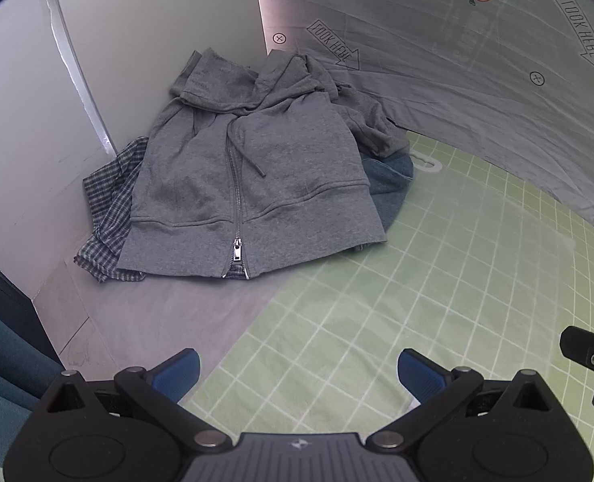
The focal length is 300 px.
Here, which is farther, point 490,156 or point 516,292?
point 490,156

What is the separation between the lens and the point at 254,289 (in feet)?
1.12

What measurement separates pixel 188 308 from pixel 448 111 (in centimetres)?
58.4

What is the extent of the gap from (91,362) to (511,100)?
792 mm

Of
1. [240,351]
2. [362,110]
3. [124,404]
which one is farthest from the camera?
[362,110]

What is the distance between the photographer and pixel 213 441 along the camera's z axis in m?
0.05

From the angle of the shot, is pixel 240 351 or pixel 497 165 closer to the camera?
pixel 240 351

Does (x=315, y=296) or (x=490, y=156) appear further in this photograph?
(x=490, y=156)

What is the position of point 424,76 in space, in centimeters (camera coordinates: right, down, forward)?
(25.5, -34.4, 50.5)

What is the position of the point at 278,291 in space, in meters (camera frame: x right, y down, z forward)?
(-0.021, 0.057, 0.335)

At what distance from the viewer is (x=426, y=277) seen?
330 mm

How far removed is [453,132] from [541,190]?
0.695ft

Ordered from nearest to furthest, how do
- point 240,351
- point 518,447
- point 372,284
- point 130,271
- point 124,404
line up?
point 518,447, point 124,404, point 240,351, point 372,284, point 130,271

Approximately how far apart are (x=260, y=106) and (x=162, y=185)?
7.96 inches

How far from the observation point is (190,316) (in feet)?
1.06

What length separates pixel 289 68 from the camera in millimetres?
485

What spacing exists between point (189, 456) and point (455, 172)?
0.54 meters

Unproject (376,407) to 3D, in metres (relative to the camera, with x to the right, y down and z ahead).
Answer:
(0.075, 0.152, 0.240)

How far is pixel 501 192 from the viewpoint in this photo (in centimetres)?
42.6

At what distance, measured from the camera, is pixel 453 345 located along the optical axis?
0.27m

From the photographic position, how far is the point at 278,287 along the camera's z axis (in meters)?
0.34

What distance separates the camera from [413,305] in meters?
0.31

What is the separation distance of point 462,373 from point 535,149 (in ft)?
1.88
